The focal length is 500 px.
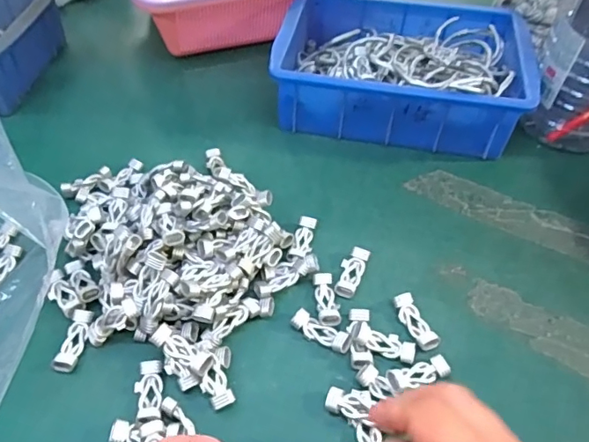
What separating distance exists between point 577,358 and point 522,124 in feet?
0.870

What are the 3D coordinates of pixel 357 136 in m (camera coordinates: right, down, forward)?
(0.063, -0.084, 0.501)

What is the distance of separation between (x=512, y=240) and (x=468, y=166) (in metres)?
0.090

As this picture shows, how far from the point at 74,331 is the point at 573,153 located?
1.588 ft

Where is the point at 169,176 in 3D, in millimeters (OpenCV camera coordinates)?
(-107, -38, 422)

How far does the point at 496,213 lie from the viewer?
449 mm

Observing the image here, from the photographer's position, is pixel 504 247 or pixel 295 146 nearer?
pixel 504 247

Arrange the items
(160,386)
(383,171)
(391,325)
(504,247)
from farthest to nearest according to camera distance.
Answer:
1. (383,171)
2. (504,247)
3. (391,325)
4. (160,386)

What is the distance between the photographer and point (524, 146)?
1.662 feet

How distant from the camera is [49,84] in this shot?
560 mm

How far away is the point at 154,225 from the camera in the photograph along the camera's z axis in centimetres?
37.2

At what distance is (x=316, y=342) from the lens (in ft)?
1.173

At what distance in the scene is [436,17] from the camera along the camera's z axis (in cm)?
56.0

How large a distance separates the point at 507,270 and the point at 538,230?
59 mm

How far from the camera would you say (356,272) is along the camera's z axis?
395mm

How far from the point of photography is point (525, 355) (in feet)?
1.177

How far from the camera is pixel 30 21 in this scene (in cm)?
51.7

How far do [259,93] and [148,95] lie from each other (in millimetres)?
124

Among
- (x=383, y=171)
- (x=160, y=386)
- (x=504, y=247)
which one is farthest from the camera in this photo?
(x=383, y=171)

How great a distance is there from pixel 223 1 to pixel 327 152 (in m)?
0.208

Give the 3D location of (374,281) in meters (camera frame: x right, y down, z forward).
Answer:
(0.063, 0.047, 0.395)

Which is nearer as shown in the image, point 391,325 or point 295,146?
point 391,325

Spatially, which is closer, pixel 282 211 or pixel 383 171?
pixel 282 211
